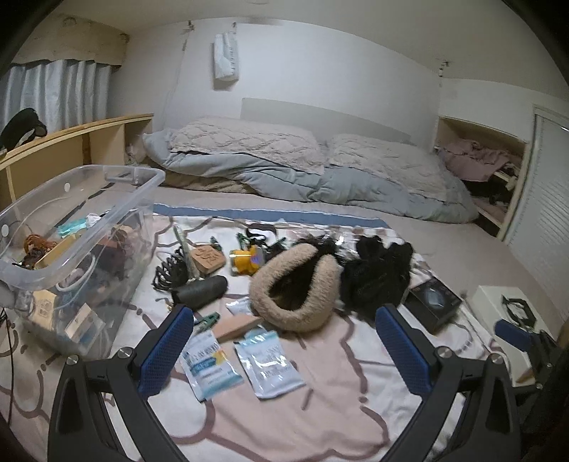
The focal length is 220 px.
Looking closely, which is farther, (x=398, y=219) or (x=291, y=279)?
(x=398, y=219)

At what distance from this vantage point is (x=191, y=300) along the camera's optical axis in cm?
32.9

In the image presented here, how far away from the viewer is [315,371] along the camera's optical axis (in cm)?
26.7

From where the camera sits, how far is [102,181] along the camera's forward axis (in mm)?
370

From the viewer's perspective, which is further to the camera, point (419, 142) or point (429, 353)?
point (419, 142)

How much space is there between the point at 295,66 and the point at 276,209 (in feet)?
3.083

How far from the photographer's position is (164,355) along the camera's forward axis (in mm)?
75

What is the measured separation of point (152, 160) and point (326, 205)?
0.761m

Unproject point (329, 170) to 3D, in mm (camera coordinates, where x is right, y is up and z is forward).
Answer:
(201, 309, 882)

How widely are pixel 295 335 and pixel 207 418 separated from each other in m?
0.185

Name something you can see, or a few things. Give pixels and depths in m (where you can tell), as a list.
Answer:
- blue duvet (320, 185): 0.860 m
- patterned sheet (285, 419): 0.199 m
- black cylinder (203, 291): 0.348 m
- tan fleece hat (295, 288): 0.350 m
- wooden shelf (64, 146)
- black box (432, 302): 0.345 m

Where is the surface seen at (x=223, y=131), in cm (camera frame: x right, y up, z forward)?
(-26.0, 49.1, 84.7)

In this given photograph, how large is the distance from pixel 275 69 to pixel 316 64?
0.247 meters

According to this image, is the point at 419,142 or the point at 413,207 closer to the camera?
the point at 413,207

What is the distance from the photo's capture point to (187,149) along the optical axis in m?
0.781

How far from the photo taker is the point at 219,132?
838mm

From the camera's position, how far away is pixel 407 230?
29.40 inches

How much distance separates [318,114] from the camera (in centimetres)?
113.8
